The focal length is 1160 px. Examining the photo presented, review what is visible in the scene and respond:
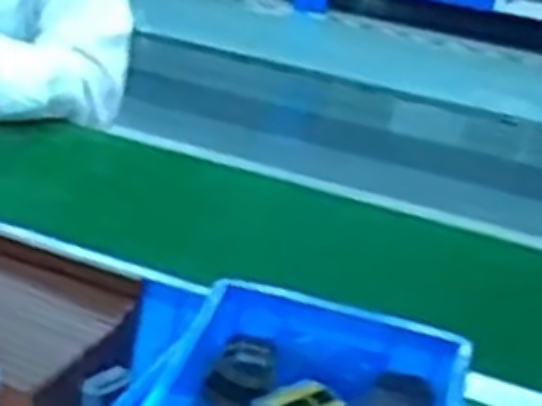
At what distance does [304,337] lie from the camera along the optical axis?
0.626m

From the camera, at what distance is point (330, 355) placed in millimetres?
619

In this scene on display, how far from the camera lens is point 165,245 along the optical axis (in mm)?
1065

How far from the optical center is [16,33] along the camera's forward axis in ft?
4.390

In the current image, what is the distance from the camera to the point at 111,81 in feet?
4.176

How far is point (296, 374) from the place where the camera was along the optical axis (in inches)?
23.95

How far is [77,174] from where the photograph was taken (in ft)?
3.628

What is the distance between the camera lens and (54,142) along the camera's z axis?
3.807 feet

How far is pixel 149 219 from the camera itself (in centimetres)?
107.8

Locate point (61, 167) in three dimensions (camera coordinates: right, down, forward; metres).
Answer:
(-0.201, -0.035, 1.109)
